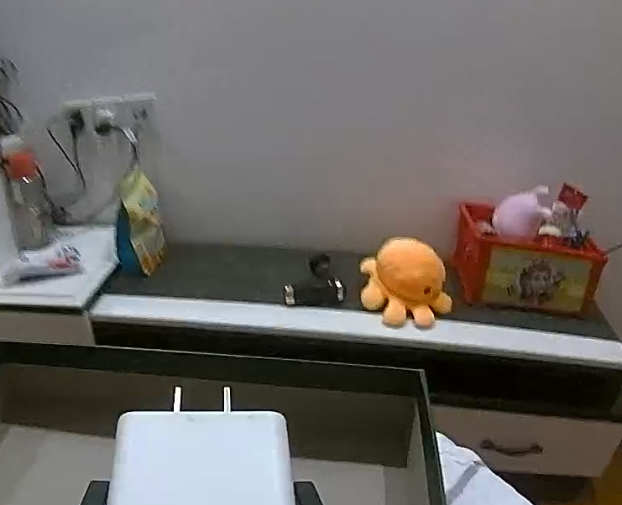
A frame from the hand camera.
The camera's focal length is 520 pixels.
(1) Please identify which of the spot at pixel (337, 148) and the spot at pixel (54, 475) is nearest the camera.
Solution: the spot at pixel (54, 475)
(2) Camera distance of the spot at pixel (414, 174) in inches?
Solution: about 47 inches
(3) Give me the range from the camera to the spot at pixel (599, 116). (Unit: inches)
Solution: about 43 inches
